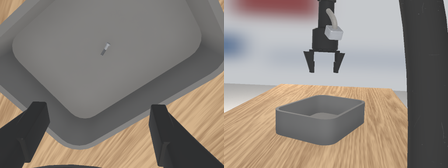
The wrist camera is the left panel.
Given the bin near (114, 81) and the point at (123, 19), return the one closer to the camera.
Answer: The point at (123, 19)
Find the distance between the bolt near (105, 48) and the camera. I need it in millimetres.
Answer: 249 mm
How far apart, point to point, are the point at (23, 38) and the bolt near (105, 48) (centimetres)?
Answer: 11.2 cm
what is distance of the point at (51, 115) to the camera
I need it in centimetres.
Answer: 25.7 cm
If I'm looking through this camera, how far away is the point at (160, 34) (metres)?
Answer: 0.246 m
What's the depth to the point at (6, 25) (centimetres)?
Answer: 18.1 cm
